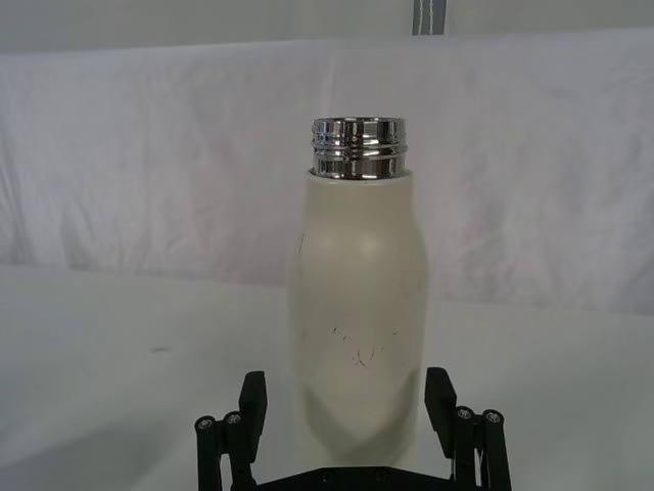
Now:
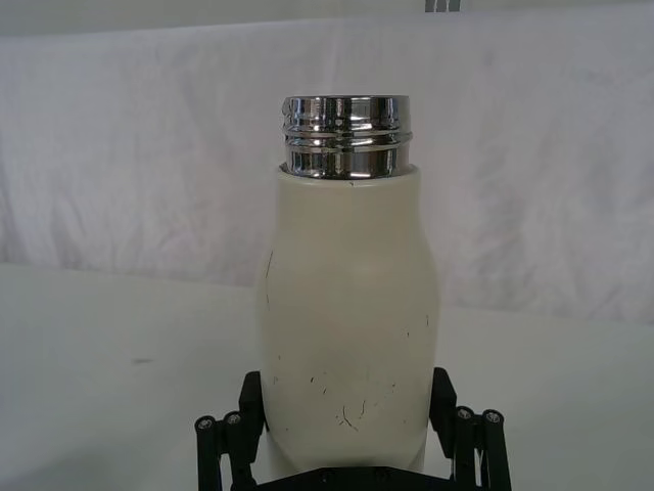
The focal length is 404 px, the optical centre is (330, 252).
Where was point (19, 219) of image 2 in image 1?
[30, 223]
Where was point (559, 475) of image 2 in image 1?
[532, 433]
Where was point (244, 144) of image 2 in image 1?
[248, 152]
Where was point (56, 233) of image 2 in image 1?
[66, 237]
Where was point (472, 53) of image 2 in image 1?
[455, 71]
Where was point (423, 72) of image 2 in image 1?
[412, 87]
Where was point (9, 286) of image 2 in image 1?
[25, 286]
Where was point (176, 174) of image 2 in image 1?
[183, 180]
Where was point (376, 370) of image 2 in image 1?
[385, 324]
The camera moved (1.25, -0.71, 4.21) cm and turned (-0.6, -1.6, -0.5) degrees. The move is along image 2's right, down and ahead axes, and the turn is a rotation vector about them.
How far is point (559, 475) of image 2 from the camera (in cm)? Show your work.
In image 1: (532, 433)
Lens distortion: small
With the camera's turn undone = (532, 433) rotated by (0.6, 1.6, 0.5) degrees = (544, 432)
Shift in y = 432 - 475 = -43 px
Pixels from centre = 432 - 252 = 180 px
Depth = (focal length * move down - pixels from centre * move ahead) / shift = (404 * (-0.71) - 180 * 4.21) / (-43) = (-286.84 - 757.8) / (-43) = -1044.64 / (-43) = 24.3 cm
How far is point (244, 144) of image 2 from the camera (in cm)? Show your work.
In image 1: (248, 152)
Lens distortion: small
With the camera's turn undone = (248, 152) rotated by (0.6, 1.6, 0.5) degrees = (260, 147)
Shift in x = 260 - 244 = 16 px
Pixels from centre = 260 - 330 = -70 px
Depth = (focal length * move right - pixels from centre * move ahead) / shift = (404 * 1.25 - (-70) * 4.21) / 16 = (505 - (-294.7)) / 16 = 799.7 / 16 = 50.0 cm
